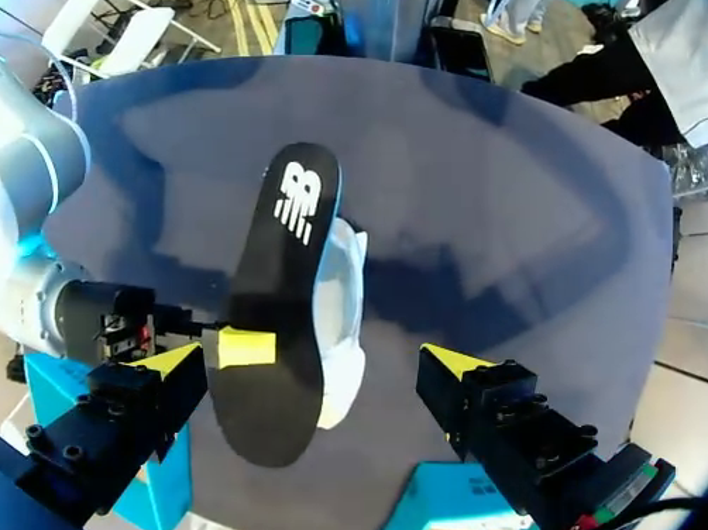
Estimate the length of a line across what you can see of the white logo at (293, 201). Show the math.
Real span ≈ 2.6 cm
Endpoints: (281, 199), (315, 207)
Apparent span = √((315 - 281)² + (207 - 199)²) = 35 px
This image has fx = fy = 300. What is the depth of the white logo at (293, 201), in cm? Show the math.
Depth = focal length · real span / apparent span = 300 · 2.6 / 35 = 22.3 cm
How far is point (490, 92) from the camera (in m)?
0.389
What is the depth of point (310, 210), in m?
0.213
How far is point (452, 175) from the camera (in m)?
0.394
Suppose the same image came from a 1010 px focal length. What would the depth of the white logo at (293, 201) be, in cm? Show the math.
Depth = focal length · real span / apparent span = 1010 · 2.6 / 35 = 75.0 cm
